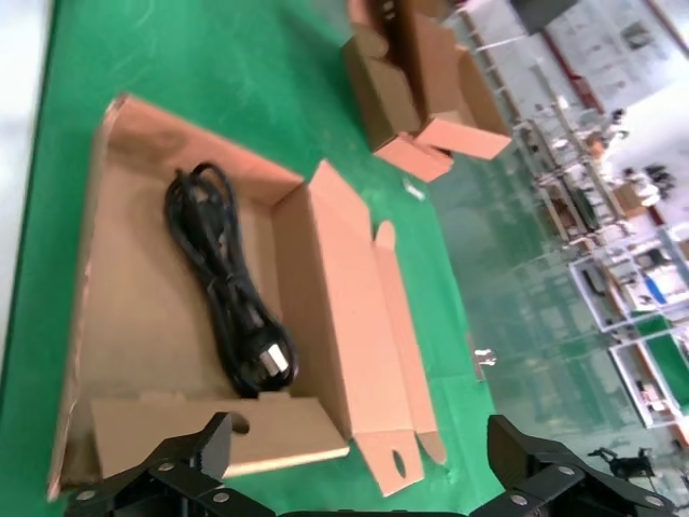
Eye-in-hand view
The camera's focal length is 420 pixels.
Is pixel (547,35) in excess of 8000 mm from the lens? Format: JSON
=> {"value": false}
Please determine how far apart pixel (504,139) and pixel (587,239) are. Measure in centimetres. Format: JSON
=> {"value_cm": 450.4}
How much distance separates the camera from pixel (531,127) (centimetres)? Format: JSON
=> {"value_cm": 516.9}
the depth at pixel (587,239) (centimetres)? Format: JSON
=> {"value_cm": 453.9}
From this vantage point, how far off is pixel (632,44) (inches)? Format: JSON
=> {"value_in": 188.1}
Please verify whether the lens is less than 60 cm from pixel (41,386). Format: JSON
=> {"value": true}
